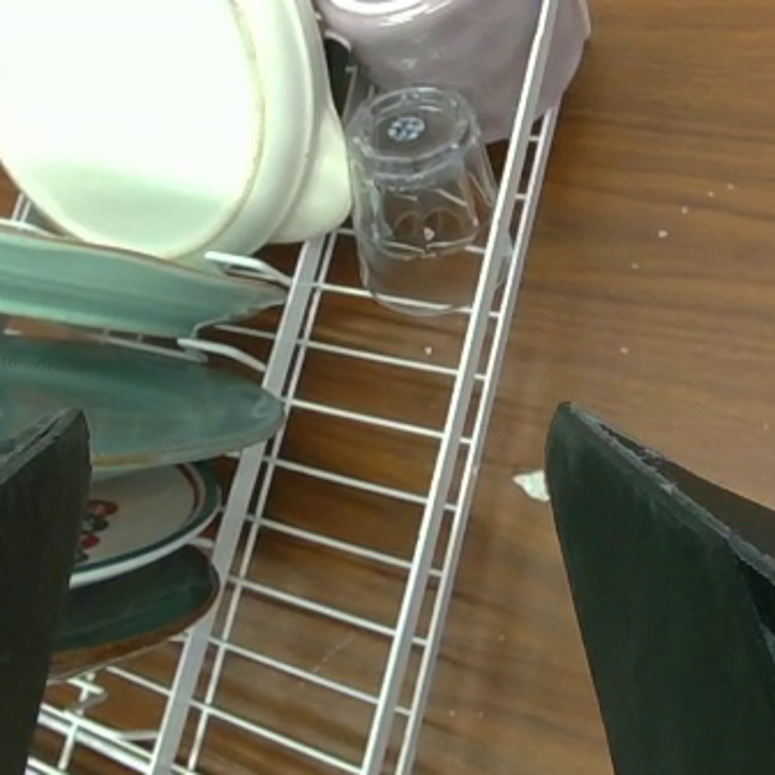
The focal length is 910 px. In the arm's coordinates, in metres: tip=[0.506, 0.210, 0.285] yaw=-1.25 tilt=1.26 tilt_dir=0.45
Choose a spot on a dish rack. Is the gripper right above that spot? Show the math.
Dish rack: at (254, 736)
Going straight down, the gripper lands at: (546, 565)
Gap right in the picture ≈ -0.134 m
Gap up in the picture ≈ -0.069 m
Picture right, in the arm's axes = (cos(yaw), sin(yaw)) = (cos(-1.25), sin(-1.25)) = (0.315, -0.949)
Picture up, in the arm's axes = (-sin(yaw), cos(yaw)) = (0.949, 0.315)
Move = gap right × picture right + gap up × picture up = -0.134 × (0.315, -0.949) + (-0.069) × (0.949, 0.315) = (-0.108, 0.105) m
New position = tip + move = (0.506, 0.210) + (-0.108, 0.105) = (0.398, 0.315) m
Length of the move = √((-0.108)² + 0.105²) = 0.151 m
Lined up (within 0.02 m)? 0.151 ≥ 0.02, so no
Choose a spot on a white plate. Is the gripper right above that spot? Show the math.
White plate: at (137, 38)
Going straight down, the gripper lands at: (546, 565)
Gap right in the picture ≈ -0.118 m
Gap up in the picture ≈ 0.189 m
Picture right, in the arm's axes = (cos(yaw), sin(yaw)) = (cos(-1.25), sin(-1.25)) = (0.315, -0.949)
Picture up, in the arm's axes = (-sin(yaw), cos(yaw)) = (0.949, 0.315)
Move = gap right × picture right + gap up × picture up = -0.118 × (0.315, -0.949) + 0.189 × (0.949, 0.315) = (0.142, 0.172) m
New position = tip + move = (0.506, 0.210) + (0.142, 0.172) = (0.648, 0.382) m
Length of the move = √(0.142² + 0.172²) = 0.223 m
Lined up (within 0.02 m)? 0.223 ≥ 0.02, so no
